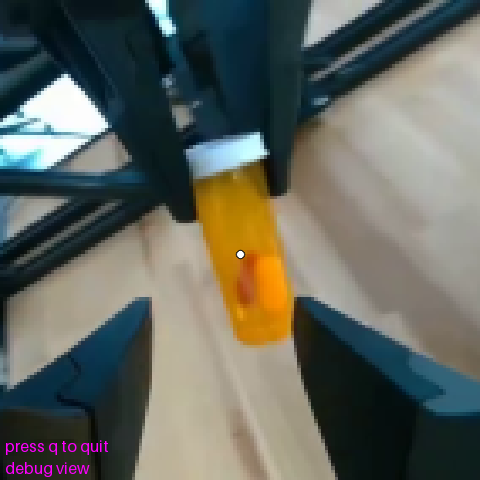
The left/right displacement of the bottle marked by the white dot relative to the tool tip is 0.4 cm right.
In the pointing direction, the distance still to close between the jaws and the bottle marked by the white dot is 1.9 cm.
